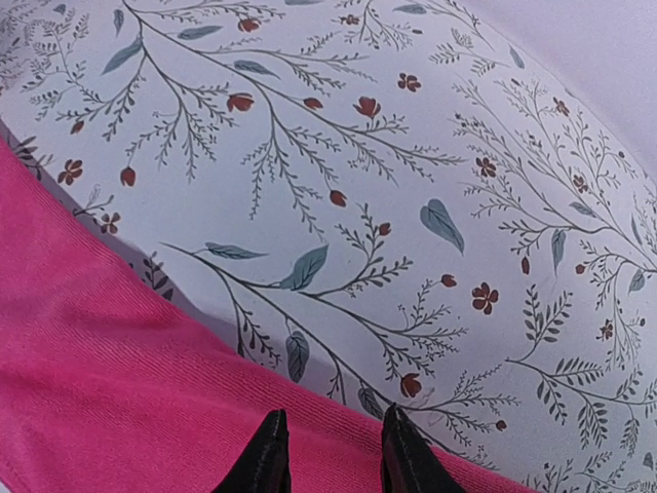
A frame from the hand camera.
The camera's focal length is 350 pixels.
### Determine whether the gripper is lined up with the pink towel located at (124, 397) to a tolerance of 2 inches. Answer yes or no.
no

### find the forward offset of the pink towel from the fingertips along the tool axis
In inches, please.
0.8

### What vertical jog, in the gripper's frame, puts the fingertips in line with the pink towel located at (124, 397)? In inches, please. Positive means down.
0.9

